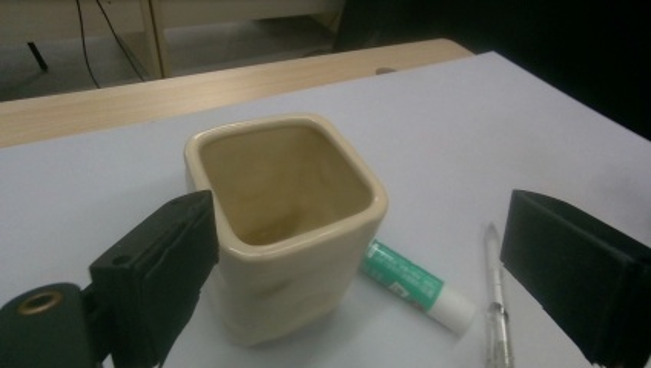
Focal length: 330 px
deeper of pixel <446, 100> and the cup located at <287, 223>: pixel <446, 100>
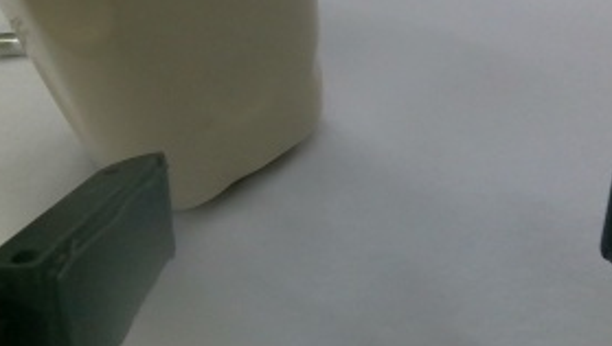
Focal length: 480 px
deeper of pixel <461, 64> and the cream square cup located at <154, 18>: pixel <461, 64>
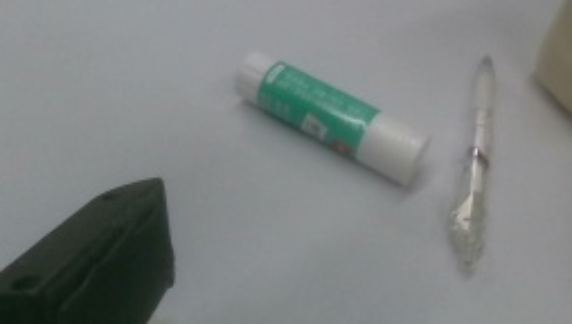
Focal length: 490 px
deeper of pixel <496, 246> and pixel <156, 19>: pixel <156, 19>
